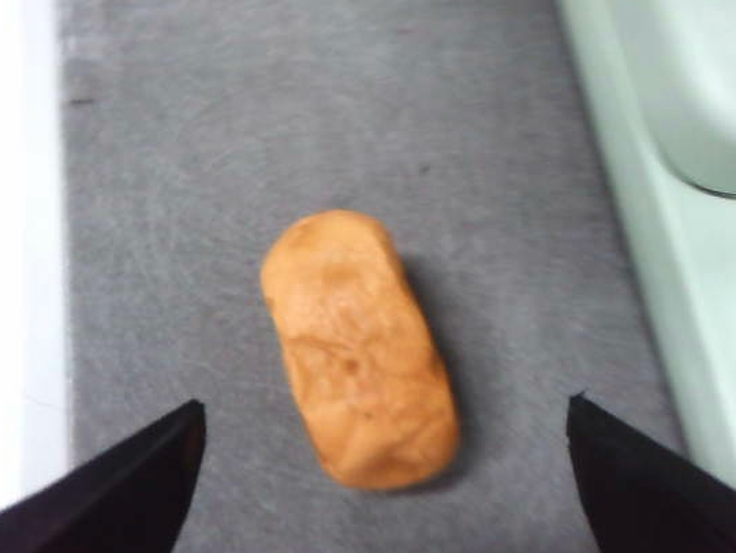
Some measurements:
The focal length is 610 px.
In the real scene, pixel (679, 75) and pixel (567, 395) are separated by twelve centimetres, point to point.
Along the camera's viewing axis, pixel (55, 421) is twenty-two centimetres out.
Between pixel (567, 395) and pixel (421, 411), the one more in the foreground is pixel (421, 411).
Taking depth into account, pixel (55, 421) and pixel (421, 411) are thirteen centimetres apart.
